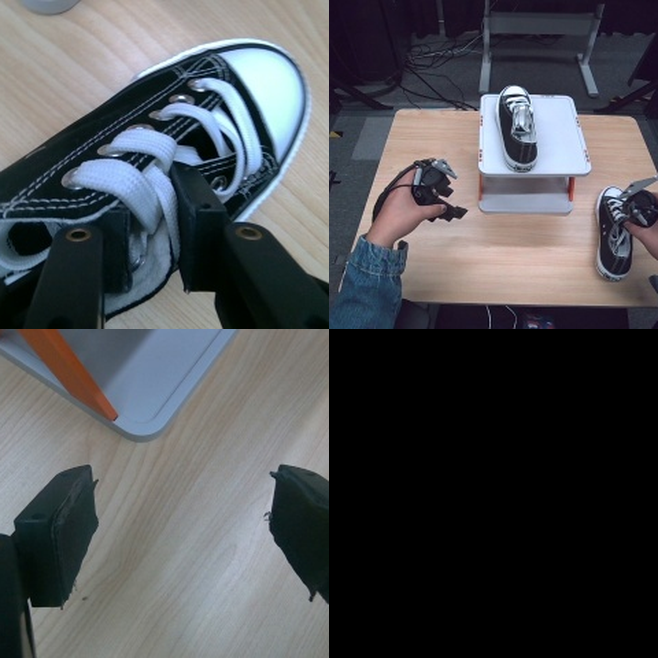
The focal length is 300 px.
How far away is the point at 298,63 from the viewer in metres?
0.210

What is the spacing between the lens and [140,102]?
122 millimetres

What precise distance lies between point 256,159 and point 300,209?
0.083 m

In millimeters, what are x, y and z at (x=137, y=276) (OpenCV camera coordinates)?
(-8, 33, 88)

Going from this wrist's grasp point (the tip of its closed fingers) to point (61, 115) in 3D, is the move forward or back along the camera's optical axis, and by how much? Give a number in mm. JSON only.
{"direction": "forward", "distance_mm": 43}

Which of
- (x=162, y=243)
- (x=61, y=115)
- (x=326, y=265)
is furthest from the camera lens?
(x=326, y=265)

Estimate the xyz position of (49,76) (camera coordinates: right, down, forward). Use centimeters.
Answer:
(-6.2, -4.8, 15.5)

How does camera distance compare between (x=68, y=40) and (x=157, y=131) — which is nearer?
(x=157, y=131)

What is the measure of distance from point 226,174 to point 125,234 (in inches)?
2.32

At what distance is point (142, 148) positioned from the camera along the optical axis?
9.3 cm

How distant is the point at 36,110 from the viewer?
0.497 feet

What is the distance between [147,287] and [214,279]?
0.068 ft

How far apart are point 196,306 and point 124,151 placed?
0.119m

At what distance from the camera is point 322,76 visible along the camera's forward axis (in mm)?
215

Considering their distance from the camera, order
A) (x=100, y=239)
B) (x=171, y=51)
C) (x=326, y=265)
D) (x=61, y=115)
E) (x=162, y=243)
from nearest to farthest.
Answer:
(x=100, y=239) < (x=162, y=243) < (x=61, y=115) < (x=171, y=51) < (x=326, y=265)

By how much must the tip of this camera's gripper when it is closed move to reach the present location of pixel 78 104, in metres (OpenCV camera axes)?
(-0.039, -0.039, 0.047)

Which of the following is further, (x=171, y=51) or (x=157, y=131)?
(x=171, y=51)

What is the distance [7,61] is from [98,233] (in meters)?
0.127

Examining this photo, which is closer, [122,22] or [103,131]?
[103,131]

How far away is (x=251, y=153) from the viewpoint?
0.133m

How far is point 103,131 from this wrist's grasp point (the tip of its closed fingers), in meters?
0.025

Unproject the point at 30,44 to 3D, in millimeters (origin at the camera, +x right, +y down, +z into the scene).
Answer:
(-73, -66, 154)

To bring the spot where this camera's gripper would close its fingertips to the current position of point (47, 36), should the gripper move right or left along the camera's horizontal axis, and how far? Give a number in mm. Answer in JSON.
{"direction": "left", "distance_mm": 57}

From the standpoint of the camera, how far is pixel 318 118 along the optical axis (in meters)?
0.211

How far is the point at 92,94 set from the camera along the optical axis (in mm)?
162

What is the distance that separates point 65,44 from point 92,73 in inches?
0.87

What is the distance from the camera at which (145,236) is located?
0.089 metres
